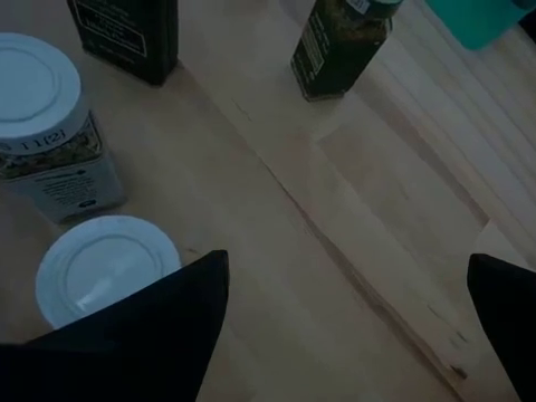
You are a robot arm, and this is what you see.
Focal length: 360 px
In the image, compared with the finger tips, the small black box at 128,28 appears higher.
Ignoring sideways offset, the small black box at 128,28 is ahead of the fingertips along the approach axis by 5.6 inches.
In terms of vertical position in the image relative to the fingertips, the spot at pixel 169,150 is further up.
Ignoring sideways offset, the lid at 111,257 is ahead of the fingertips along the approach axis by 0.6 inches.
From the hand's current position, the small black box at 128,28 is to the left.
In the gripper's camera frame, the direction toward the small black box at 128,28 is up.
